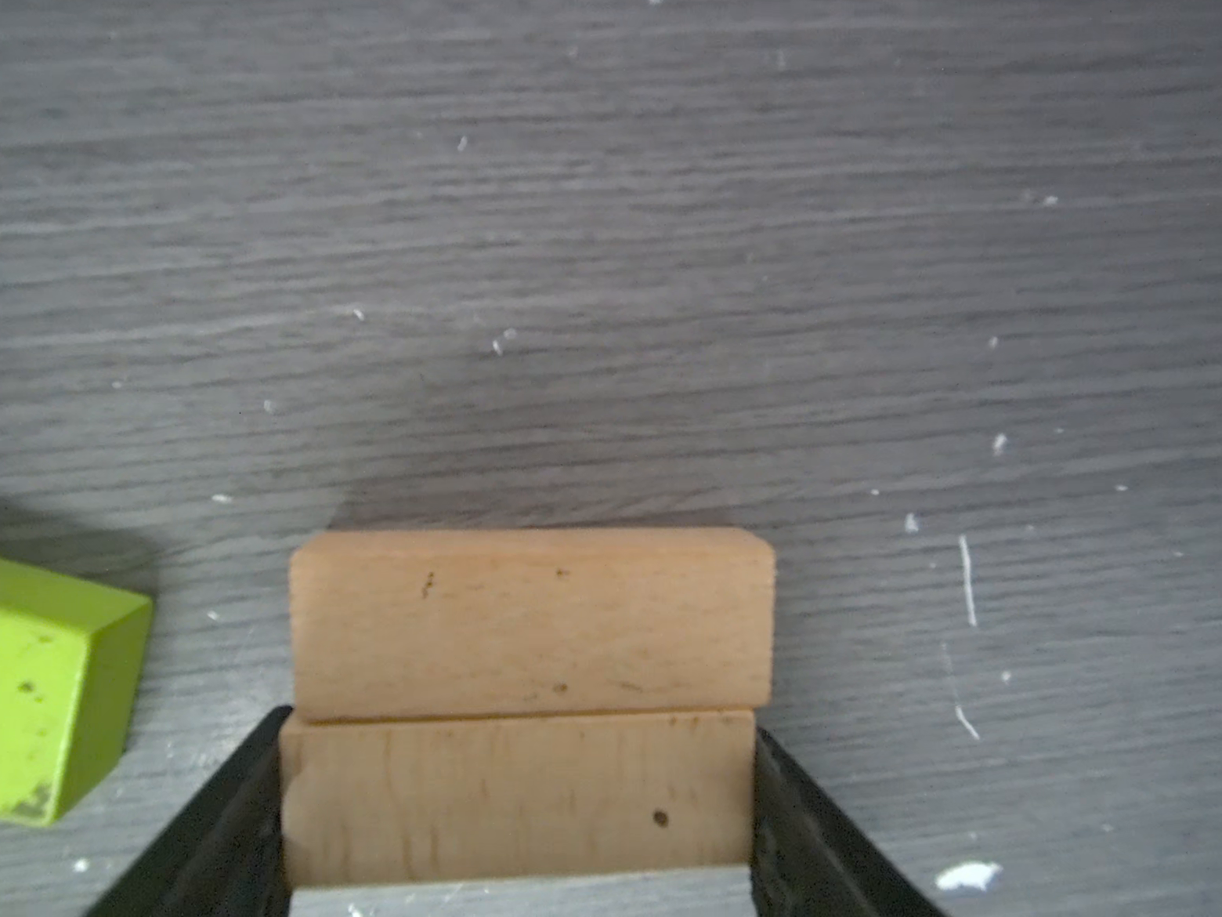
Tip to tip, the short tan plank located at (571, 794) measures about 2.8 inches.
